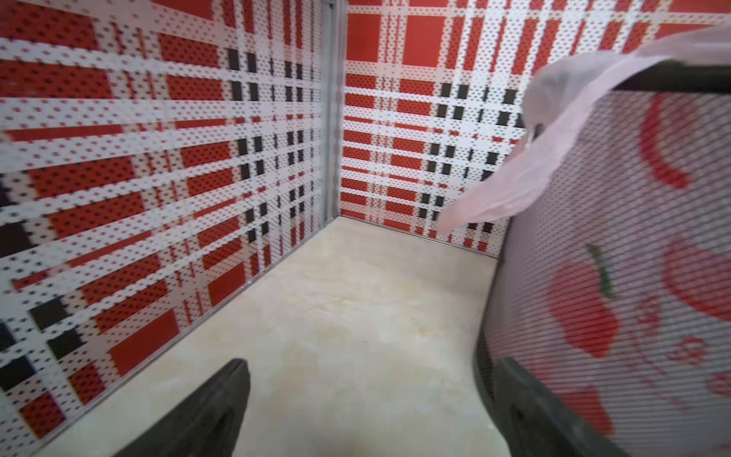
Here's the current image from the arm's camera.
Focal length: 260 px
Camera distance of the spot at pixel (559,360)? Close to 180mm.
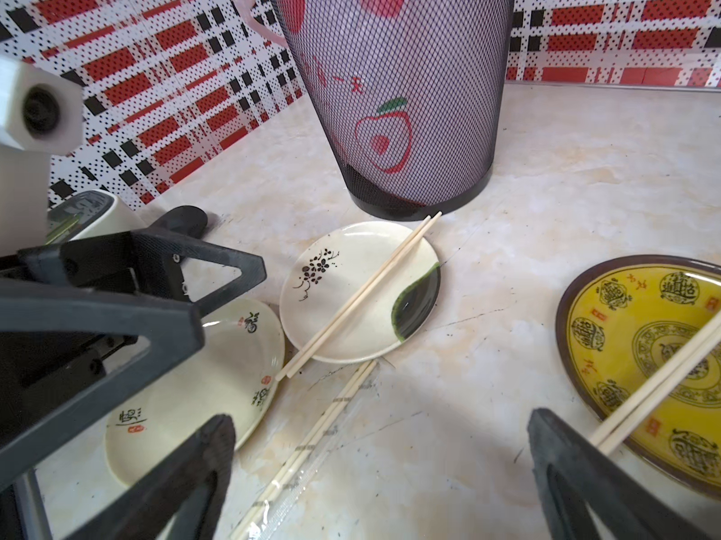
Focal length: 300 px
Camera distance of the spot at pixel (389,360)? Close to 246mm.
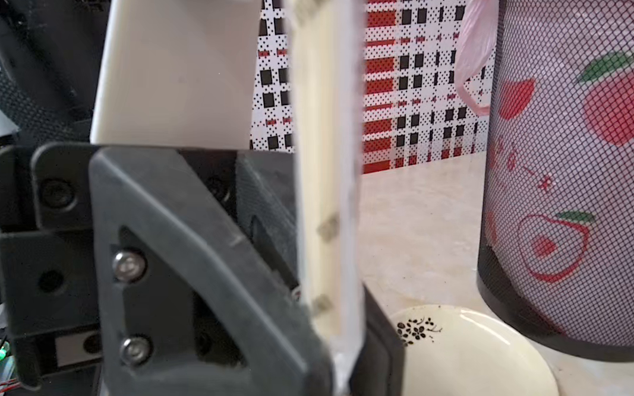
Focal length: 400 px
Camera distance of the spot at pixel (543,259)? Close to 333mm.
